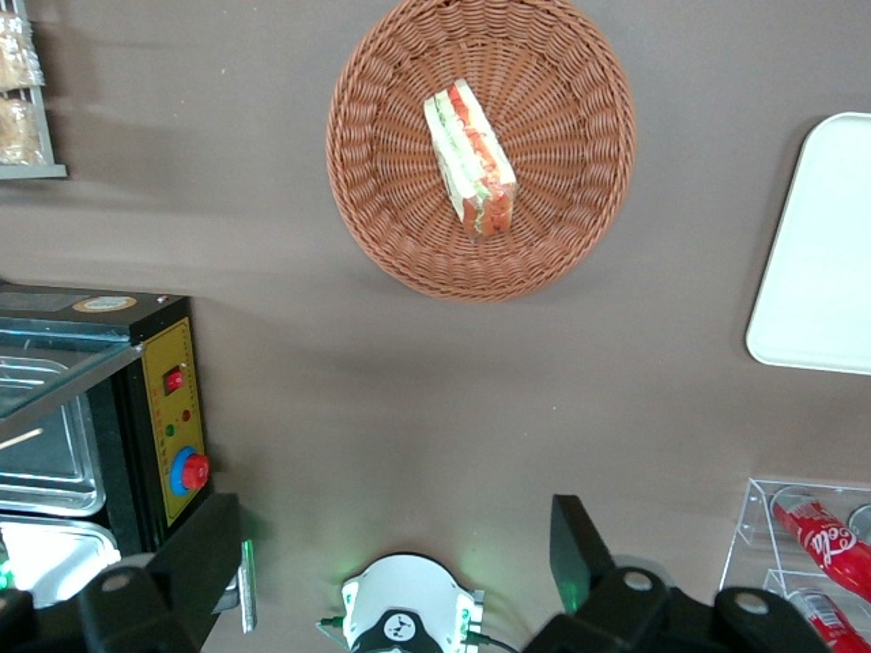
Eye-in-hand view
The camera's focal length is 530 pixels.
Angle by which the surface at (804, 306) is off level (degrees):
1
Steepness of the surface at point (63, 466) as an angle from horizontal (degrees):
3
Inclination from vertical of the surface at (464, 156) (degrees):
38
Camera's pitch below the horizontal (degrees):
70
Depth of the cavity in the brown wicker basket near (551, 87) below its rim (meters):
0.043
